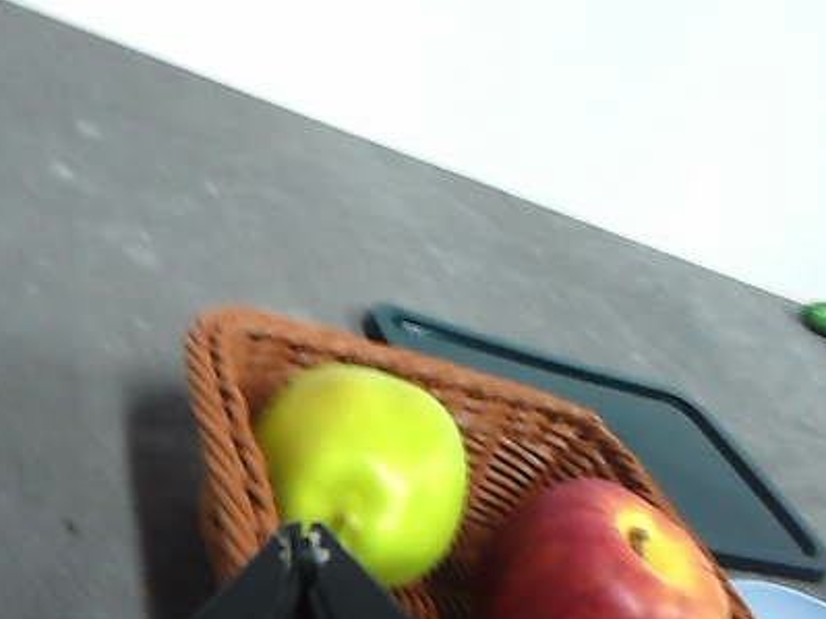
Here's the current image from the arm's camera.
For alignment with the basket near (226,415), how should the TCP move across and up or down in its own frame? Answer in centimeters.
2.3 to the left / 3.9 down
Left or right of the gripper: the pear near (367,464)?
right
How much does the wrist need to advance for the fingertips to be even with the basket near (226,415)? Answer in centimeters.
14.0
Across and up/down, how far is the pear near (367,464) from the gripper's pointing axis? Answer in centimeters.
1.8 to the right / 4.8 down
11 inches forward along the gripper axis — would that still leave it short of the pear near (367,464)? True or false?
false
